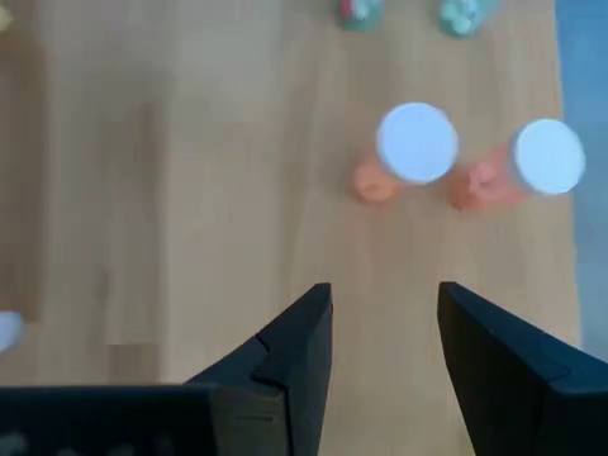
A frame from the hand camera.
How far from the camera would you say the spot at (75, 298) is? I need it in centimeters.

Close to 31.4 cm.

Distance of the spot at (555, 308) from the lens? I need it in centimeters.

The camera is 19.0 cm from the spot at (555, 308).

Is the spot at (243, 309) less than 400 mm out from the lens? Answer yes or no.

yes

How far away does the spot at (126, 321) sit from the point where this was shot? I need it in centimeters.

31.5 cm or so.

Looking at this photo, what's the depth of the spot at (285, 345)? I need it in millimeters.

Close to 72 mm.

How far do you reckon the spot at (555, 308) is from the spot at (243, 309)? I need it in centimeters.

Roughly 15.0 cm.

